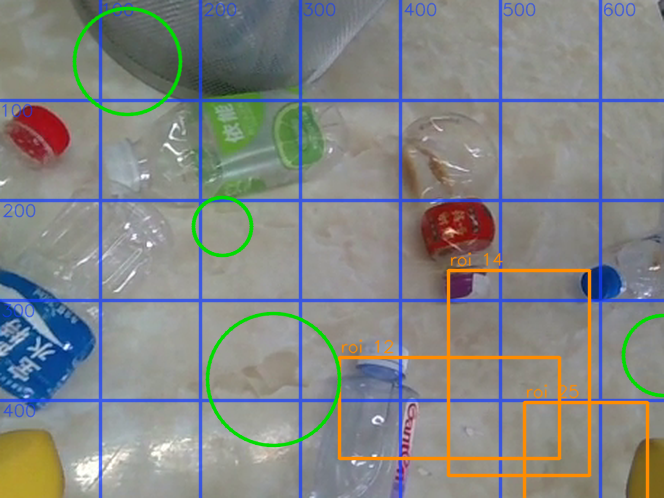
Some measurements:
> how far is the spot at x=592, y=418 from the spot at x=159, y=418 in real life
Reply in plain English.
About 14.0 in.
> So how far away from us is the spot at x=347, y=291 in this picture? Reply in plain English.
Approximately 16.5 in.
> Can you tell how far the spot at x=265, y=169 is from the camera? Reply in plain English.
It's about 14.6 in away.
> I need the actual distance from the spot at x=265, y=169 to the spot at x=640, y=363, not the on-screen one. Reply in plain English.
I get 15.7 in.
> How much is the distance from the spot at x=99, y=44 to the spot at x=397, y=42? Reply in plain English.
Somewhere around 10.1 in.
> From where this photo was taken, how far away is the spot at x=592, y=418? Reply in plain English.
18.9 in from the camera.
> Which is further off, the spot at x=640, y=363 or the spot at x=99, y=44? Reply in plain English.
It's the spot at x=640, y=363.
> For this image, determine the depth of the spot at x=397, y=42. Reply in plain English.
It's roughly 20.4 in from the lens.
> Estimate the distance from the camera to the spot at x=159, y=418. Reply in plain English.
13.4 in from the camera.
